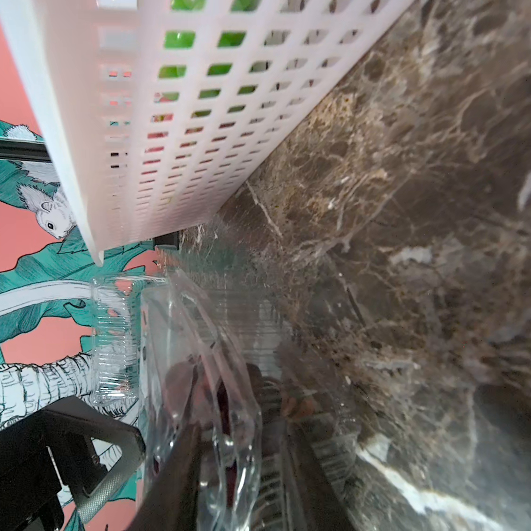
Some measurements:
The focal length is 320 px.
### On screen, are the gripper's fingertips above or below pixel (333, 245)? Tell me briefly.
The gripper's fingertips appear below pixel (333, 245) in the 2D image.

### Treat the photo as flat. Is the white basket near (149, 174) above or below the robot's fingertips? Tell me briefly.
In the photo, the white basket near (149, 174) is above the robot's fingertips.

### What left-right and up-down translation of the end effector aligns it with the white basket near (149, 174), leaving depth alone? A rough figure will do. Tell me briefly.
Just 2 inches left and 2 inches up.

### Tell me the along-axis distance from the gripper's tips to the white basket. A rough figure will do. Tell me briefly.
3 inches forward.

